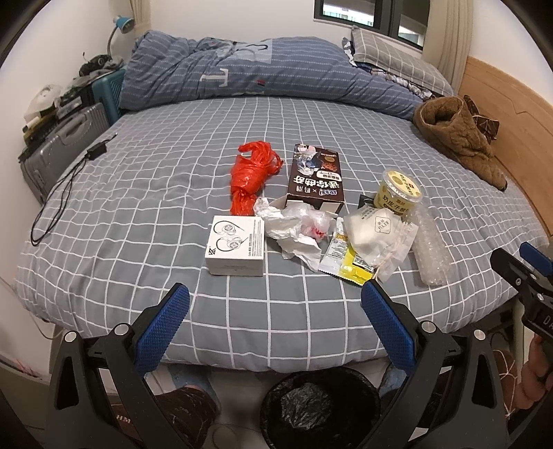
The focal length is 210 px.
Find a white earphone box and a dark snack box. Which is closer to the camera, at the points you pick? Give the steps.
White earphone box: at (236, 245), depth ≈ 25.1 cm
Dark snack box: at (316, 178), depth ≈ 34.3 cm
Compare the depths: 25.1 < 34.3
Answer: white earphone box
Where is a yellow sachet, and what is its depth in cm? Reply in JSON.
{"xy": [349, 262], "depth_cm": 27.6}
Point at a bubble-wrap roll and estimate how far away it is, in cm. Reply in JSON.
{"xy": [428, 241], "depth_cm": 26.0}
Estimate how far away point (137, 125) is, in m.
0.642
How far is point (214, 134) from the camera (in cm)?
54.7
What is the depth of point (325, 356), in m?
0.227
